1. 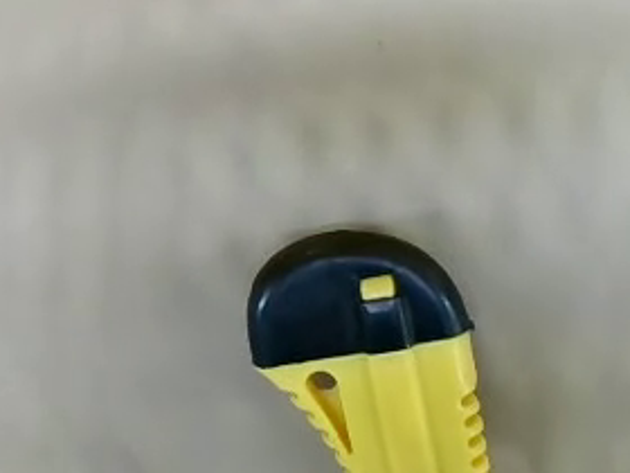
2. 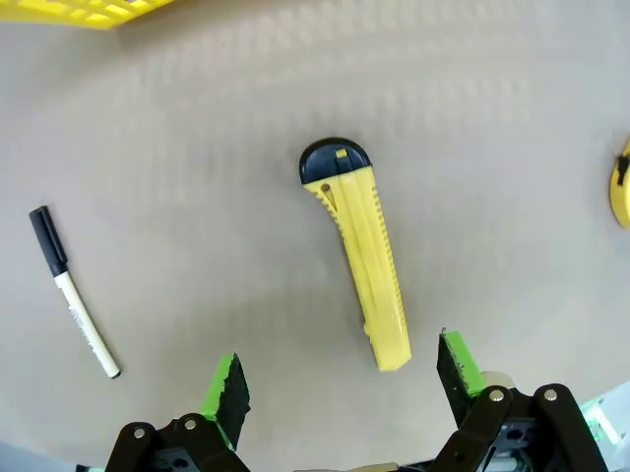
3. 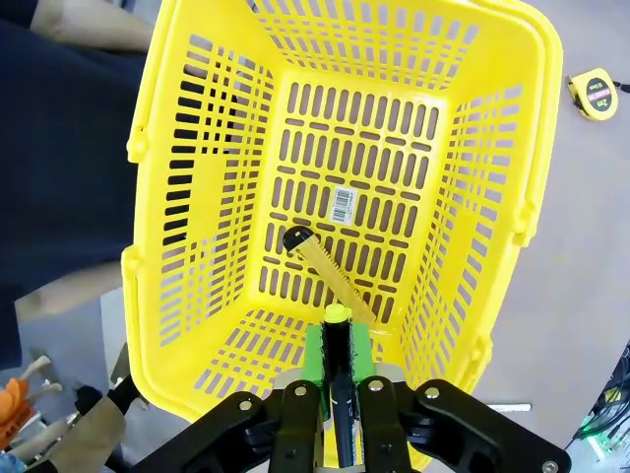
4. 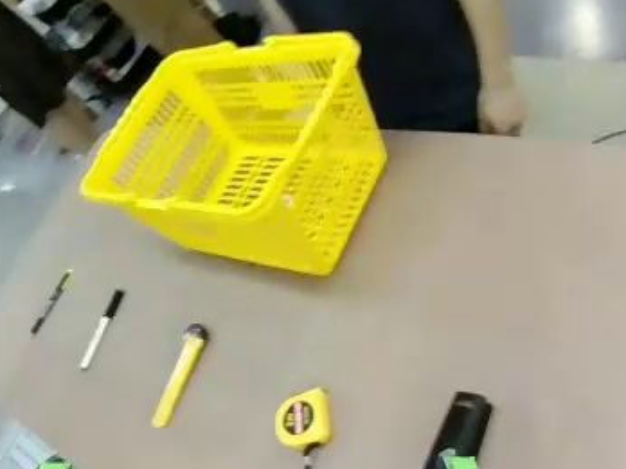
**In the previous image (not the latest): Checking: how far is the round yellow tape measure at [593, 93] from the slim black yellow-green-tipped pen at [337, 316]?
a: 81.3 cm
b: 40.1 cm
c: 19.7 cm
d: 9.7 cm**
b

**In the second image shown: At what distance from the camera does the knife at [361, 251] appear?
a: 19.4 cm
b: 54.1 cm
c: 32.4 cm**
a

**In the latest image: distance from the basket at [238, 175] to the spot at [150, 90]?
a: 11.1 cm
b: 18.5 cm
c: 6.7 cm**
b

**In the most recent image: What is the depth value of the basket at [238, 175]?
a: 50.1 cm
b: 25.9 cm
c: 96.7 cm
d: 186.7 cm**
c

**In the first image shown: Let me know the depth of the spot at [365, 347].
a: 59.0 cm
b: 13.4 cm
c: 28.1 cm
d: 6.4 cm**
b

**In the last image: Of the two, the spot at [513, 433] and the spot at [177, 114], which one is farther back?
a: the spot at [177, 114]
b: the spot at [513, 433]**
a

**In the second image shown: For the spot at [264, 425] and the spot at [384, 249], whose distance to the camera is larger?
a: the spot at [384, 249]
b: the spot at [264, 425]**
b

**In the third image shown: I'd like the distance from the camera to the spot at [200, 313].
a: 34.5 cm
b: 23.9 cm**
a

